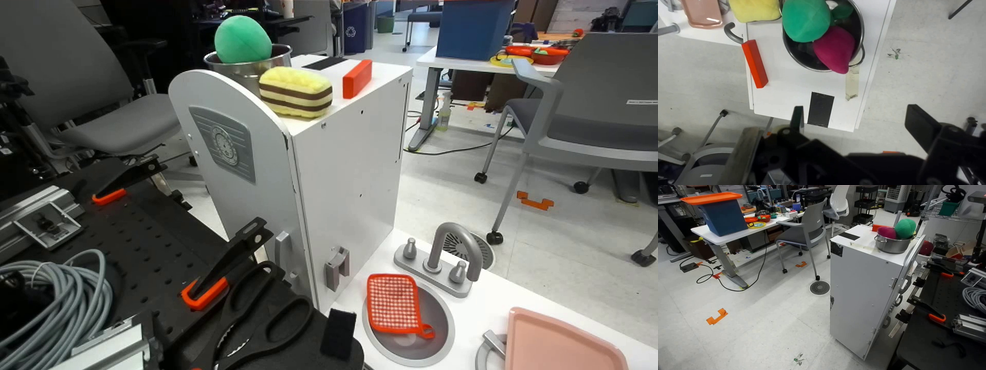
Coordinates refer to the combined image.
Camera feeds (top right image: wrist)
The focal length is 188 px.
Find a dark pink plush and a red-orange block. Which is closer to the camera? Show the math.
Dark pink plush: at (834, 47), depth ≈ 26.2 cm
Red-orange block: at (755, 64), depth ≈ 35.1 cm
Depths: 26.2 < 35.1
Closer: dark pink plush
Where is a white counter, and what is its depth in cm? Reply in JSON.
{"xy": [783, 98], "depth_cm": 40.9}
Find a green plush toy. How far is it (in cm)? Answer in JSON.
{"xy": [806, 20], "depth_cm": 22.5}
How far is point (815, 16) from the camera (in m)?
0.22
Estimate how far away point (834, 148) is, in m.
1.57
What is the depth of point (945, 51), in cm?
107.0
